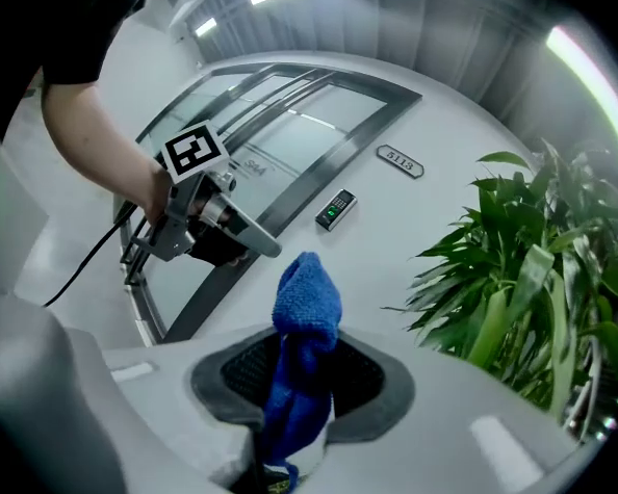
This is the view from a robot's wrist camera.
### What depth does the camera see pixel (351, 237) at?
about 24.5 in

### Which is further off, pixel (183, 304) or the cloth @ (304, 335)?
pixel (183, 304)

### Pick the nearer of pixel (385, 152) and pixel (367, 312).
pixel (367, 312)

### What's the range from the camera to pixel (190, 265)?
about 30.5 in

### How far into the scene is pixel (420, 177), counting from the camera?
about 25.1 in

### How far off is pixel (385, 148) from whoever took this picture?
about 27.9 in

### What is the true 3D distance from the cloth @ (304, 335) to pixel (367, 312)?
about 21.4 in

